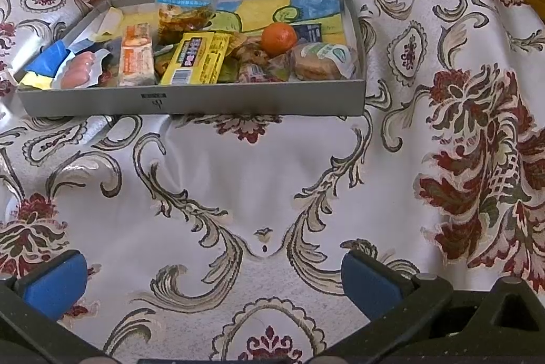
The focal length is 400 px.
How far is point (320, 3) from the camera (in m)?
0.48
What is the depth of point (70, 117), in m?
0.41
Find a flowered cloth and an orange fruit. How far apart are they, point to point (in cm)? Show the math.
Flowered cloth: pixel (483, 162), depth ≈ 22.2 cm
Orange fruit: pixel (278, 36), depth ≈ 37.1 cm
Gap across the image ≈ 17.1 cm
Depth gap = 37.1 − 22.2 = 14.9 cm
Total distance = √(gap across the image² + depth gap²) = √(17.1² + 14.9²) = 22.7 cm
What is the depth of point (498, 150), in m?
0.20
